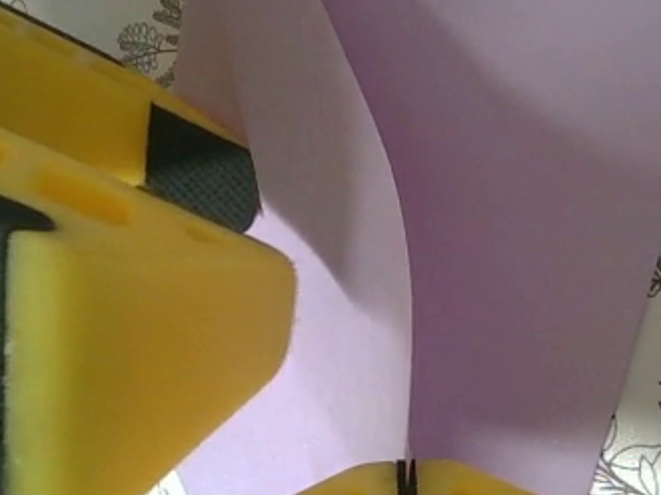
[request] Can you tell how far the paper plane at column 552, row 124 is from the camera?
[reply] The camera is separated from the paper plane at column 552, row 124 by 11.1 centimeters.
[request] the depth at the spot at column 470, row 316?
[reply] Measured from the camera, the spot at column 470, row 316 is 12.2 centimeters away.
[request] how about the spot at column 410, row 208, is it farther than 20 centimeters from the camera
Answer yes or no.
[reply] No.
[request] Need depth of the spot at column 14, row 458 from the camera.
[reply] The distance between the camera and the spot at column 14, row 458 comes out to 7.0 centimeters.
